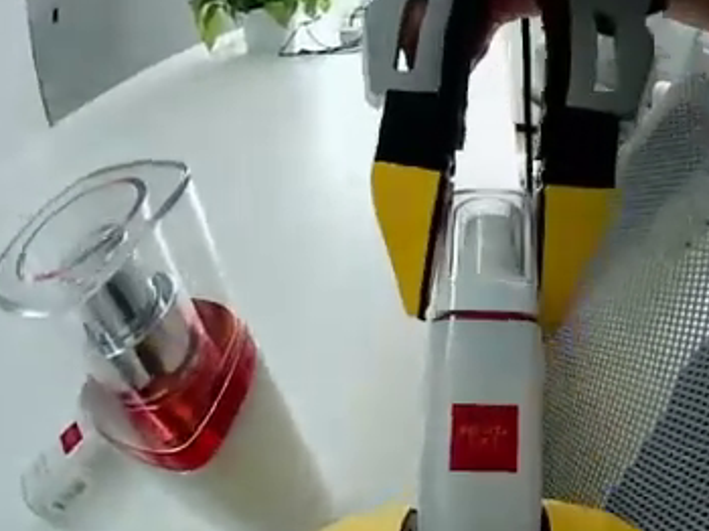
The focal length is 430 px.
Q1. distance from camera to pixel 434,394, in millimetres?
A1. 95 mm.

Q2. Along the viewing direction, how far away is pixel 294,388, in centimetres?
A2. 22.9 cm.

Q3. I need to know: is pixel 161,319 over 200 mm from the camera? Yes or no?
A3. No.

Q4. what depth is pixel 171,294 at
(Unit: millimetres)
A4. 76 mm.

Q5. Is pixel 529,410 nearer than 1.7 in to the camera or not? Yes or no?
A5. No.

